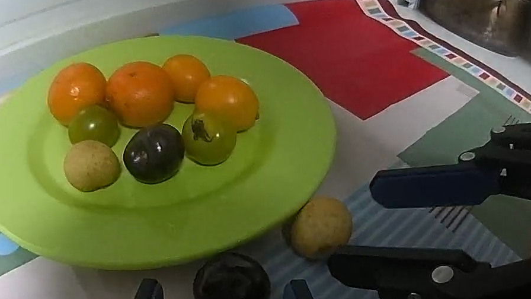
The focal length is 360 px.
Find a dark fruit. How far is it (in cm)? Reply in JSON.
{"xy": [153, 156], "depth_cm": 17.1}
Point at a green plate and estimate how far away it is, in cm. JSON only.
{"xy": [126, 225], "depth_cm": 15.6}
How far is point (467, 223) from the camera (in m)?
0.18
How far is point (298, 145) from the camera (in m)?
0.19
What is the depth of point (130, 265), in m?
0.14
